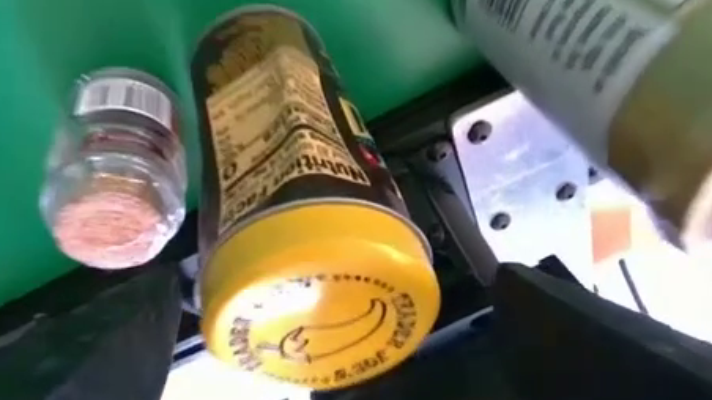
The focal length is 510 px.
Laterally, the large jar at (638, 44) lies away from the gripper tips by 0.058 m right.
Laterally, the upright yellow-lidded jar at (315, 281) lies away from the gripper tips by 0.006 m left.
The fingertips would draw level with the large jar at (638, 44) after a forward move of 0.009 m.
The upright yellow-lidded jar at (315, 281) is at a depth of 0.091 m.
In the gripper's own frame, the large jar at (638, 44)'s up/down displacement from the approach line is 0.049 m up.
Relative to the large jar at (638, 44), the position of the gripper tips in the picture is lower.
